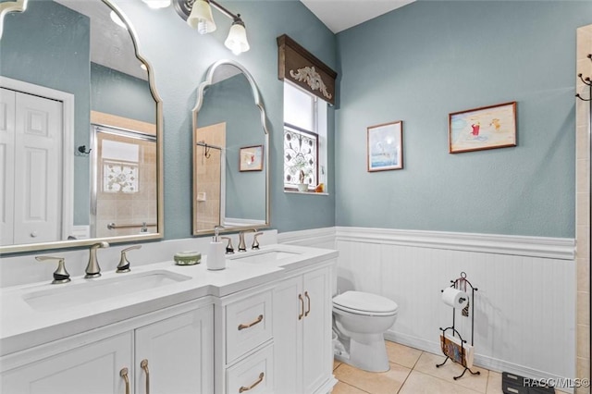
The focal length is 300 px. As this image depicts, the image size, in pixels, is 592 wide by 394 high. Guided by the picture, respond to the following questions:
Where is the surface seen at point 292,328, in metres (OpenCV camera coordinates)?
(-0.02, 0.63, 1.42)

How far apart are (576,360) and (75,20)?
10.3ft

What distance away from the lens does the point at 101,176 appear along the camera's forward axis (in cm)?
127

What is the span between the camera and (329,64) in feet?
9.16

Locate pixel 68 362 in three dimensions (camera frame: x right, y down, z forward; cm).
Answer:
(-56, 41, 74)

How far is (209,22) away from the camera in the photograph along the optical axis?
150 centimetres

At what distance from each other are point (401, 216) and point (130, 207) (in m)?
1.97

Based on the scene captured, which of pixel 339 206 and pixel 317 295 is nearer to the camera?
pixel 317 295

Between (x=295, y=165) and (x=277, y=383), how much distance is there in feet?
5.35

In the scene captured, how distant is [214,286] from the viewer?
1056 millimetres

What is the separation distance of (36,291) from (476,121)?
2568mm

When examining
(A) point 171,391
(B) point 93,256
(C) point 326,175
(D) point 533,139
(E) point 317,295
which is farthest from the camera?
(C) point 326,175

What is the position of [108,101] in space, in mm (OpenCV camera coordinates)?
(-818, -418, 1302)

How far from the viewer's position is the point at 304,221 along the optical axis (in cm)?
245

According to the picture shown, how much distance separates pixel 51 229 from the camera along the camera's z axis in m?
1.12

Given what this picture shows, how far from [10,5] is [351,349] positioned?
2.50 m

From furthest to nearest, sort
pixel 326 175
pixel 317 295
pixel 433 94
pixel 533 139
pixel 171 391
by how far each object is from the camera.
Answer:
1. pixel 326 175
2. pixel 433 94
3. pixel 533 139
4. pixel 317 295
5. pixel 171 391

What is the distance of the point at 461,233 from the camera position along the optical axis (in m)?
2.18

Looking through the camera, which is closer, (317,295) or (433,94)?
(317,295)

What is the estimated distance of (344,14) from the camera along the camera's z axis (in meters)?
2.58

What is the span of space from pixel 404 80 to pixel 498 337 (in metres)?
2.03

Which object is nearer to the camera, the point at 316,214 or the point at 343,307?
the point at 343,307

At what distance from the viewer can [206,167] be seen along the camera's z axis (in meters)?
1.68
